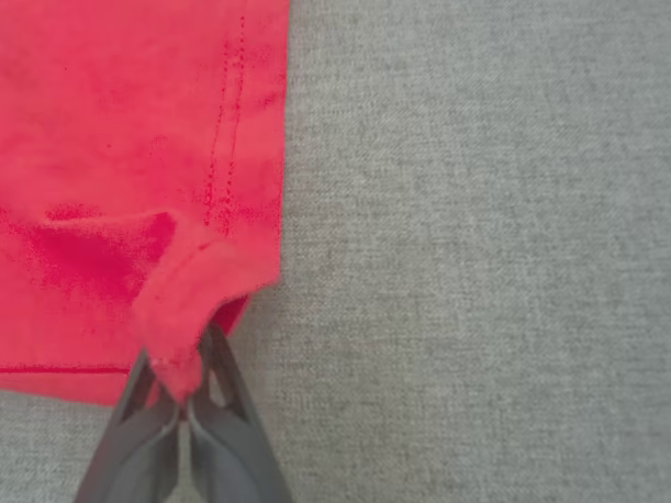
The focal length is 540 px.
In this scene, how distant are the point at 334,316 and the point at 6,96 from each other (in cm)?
11.4

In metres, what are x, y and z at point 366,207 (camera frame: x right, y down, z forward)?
(0.007, -0.011, 0.139)

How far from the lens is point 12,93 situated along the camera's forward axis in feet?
0.478

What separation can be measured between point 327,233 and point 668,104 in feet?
0.300

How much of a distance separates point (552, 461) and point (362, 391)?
0.039 metres

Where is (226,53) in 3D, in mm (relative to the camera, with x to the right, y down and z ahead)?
(-31, -57, 160)

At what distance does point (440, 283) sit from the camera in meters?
0.131

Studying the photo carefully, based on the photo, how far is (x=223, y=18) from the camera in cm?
16.6

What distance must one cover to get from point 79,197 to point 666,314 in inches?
5.37

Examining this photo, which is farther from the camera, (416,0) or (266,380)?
(416,0)

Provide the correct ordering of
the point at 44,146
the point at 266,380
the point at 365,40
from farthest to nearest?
1. the point at 365,40
2. the point at 44,146
3. the point at 266,380

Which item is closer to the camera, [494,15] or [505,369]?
[505,369]

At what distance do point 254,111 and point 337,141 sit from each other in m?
0.024

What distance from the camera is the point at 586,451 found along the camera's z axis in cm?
11.5

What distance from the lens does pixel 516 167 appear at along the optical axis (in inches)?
5.80

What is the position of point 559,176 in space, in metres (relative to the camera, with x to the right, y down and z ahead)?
(0.052, -0.017, 0.147)

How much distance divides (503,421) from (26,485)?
0.342 ft

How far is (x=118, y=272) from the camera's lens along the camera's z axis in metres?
0.124

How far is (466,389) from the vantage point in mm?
120

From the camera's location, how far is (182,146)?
14.4cm

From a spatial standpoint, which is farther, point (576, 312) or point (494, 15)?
point (494, 15)

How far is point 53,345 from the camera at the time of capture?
119 millimetres

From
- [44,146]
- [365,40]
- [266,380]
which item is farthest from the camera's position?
[365,40]
